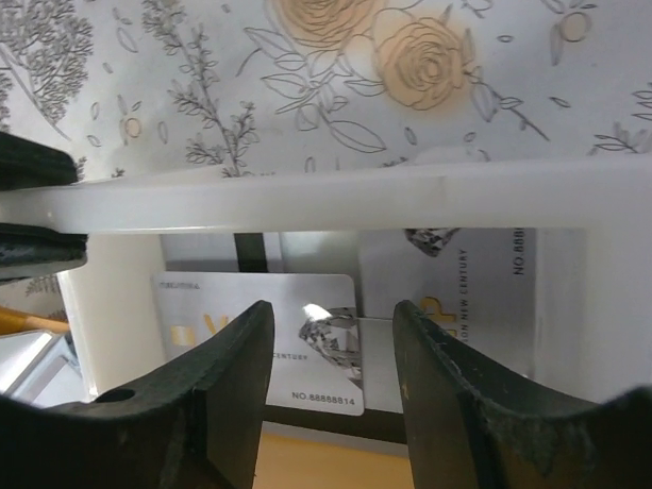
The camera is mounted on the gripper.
Seen from the camera, which is farther off, pixel (628, 288) or pixel (261, 100)?
[1] pixel (628, 288)
[2] pixel (261, 100)
2
Distance of pixel (584, 280) from the lens?
[1] 11.5cm
[2] 5.1cm
[3] 7.7cm
3
Which of pixel (119, 305) or pixel (43, 307) is the shorter distance from the camera?
[1] pixel (43, 307)
[2] pixel (119, 305)
2
I'm wondering how far pixel (261, 100) is from pixel (463, 320).
[1] 2.4cm
[2] 21.8cm
[3] 10.4cm
[4] 5.0cm
3
